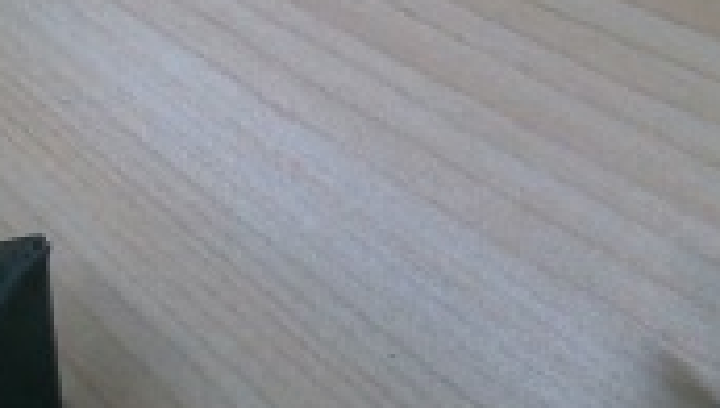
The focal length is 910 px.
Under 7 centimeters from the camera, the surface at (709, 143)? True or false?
false
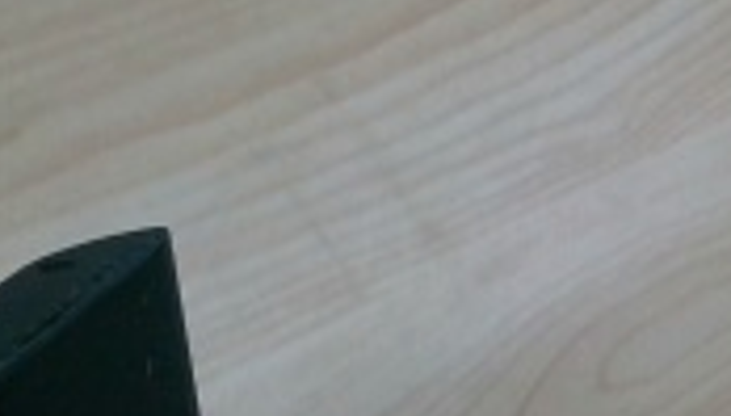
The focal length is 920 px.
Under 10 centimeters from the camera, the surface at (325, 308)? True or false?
false
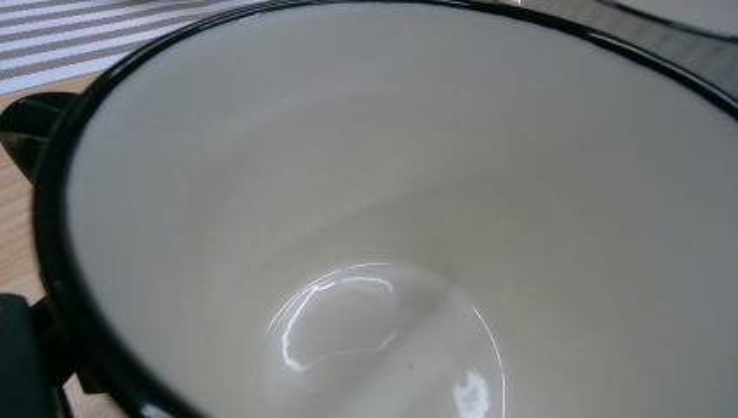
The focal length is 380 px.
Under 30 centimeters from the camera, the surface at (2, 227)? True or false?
true
